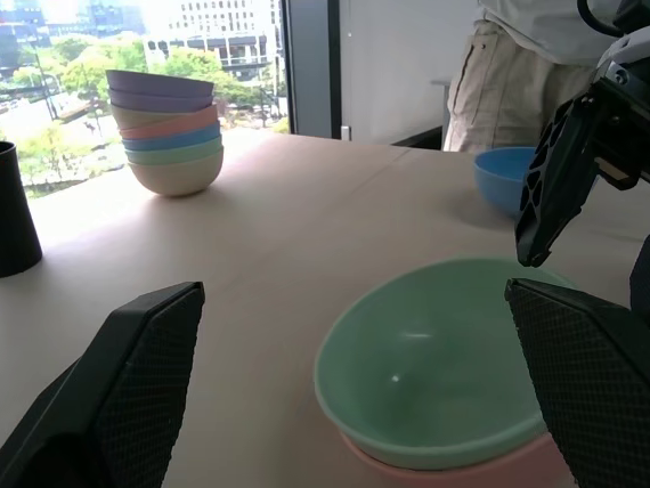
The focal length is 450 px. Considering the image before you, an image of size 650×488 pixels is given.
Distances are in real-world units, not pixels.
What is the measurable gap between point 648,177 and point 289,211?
0.375 metres

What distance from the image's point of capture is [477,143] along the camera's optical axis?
94.4cm

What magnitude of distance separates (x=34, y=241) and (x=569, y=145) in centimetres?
47.7

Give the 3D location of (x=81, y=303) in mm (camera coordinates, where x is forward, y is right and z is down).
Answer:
(384, -212, 52)

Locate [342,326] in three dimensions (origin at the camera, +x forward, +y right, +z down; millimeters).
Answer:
(256, 10, 47)

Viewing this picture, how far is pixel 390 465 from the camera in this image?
18.1 cm

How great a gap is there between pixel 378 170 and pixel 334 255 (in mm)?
250

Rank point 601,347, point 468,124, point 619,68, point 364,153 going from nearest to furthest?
1. point 601,347
2. point 619,68
3. point 364,153
4. point 468,124

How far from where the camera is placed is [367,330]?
0.873 ft

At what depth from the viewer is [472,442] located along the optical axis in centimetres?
15.6

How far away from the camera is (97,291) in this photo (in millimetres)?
401

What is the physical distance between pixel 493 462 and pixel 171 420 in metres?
0.127

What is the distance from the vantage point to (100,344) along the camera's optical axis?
2.69 inches

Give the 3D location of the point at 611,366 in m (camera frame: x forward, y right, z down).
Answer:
(0.067, 0.043, 0.019)

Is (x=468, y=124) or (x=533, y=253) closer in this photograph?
(x=533, y=253)

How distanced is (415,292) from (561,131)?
11.7cm

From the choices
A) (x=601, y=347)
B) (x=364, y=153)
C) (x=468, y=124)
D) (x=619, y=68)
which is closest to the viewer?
(x=601, y=347)

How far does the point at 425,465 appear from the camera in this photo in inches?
6.51

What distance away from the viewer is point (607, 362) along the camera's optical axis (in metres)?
0.069

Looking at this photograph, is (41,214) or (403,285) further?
(41,214)

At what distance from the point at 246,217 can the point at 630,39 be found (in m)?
0.403

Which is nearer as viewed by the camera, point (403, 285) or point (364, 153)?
point (403, 285)

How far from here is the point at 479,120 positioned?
36.79 inches
